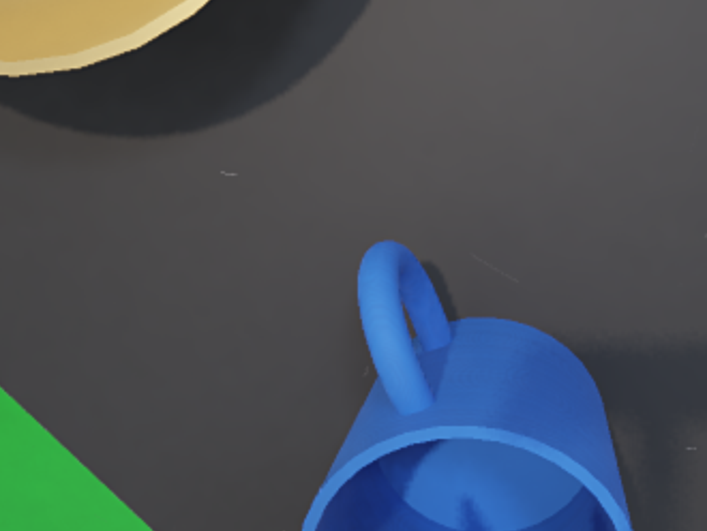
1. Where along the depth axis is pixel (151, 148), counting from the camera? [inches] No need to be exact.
Estimated at 10 inches.
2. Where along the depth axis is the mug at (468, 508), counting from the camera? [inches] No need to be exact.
Estimated at 10 inches.
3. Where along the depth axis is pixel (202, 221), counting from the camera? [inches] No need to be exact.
Estimated at 10 inches.
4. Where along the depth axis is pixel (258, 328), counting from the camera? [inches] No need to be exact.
Estimated at 10 inches.
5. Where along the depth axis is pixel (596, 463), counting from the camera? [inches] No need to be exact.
Estimated at 6 inches.
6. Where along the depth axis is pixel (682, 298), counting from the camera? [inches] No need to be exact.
Estimated at 8 inches.
